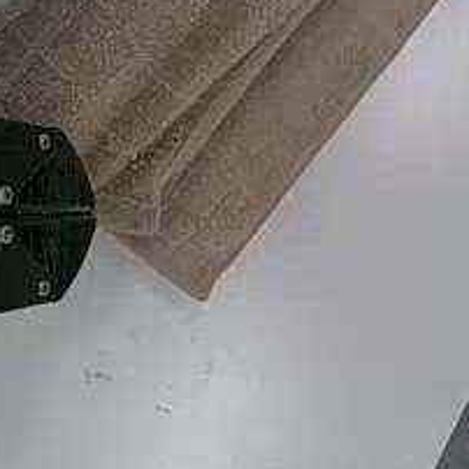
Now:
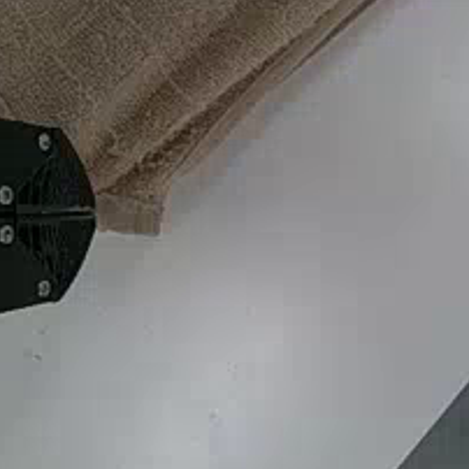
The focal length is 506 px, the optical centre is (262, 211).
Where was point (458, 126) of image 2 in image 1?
[452, 159]
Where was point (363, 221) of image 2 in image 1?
[395, 247]
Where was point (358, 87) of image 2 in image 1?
[379, 142]
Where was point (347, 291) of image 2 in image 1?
[390, 306]
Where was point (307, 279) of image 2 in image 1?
[360, 303]
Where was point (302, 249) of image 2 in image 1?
[354, 279]
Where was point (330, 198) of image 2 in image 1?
[370, 233]
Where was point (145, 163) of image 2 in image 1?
moved
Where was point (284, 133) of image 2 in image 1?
[331, 188]
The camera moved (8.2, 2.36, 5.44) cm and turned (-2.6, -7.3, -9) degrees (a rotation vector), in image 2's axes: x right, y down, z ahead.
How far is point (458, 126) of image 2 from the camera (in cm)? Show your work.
In image 1: (452, 159)
Lens distortion: small
Corrected for the turn = (452, 159) rotated by (2.6, 7.3, 9) degrees = (539, 170)
Shift in x = 539 - 458 = 81 px
Pixels from centre = 539 - 262 = 277 px
Depth = (focal length * move right - pixels from centre * move ahead) / shift = (506 * 8.2 - 277 * 5.44) / 81 = (4149.2 - 1506.88) / 81 = 2642.32 / 81 = 32.6 cm
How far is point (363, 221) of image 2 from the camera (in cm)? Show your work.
In image 1: (395, 247)
Lens distortion: small
Corrected for the turn = (395, 247) rotated by (2.6, 7.3, 9) degrees = (460, 251)
Shift in x = 460 - 363 = 97 px
Pixels from centre = 460 - 262 = 198 px
Depth = (focal length * move right - pixels from centre * move ahead) / shift = (506 * 8.2 - 198 * 5.44) / 97 = (4149.2 - 1077.12) / 97 = 3072.08 / 97 = 31.7 cm
